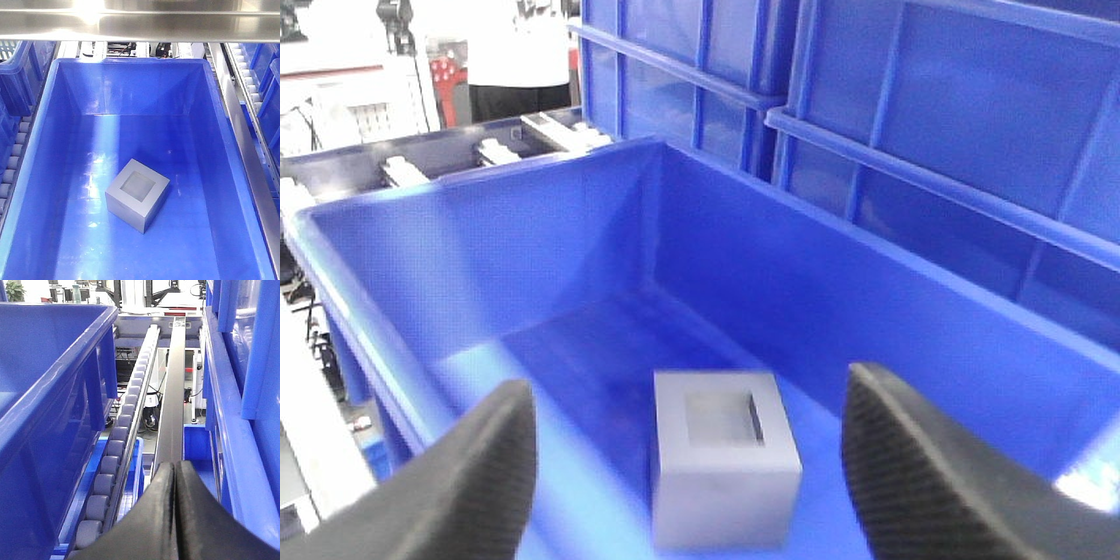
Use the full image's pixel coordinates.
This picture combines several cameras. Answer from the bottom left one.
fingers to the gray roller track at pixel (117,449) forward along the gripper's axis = 304 millimeters
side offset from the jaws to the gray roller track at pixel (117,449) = Left: 88 millimeters
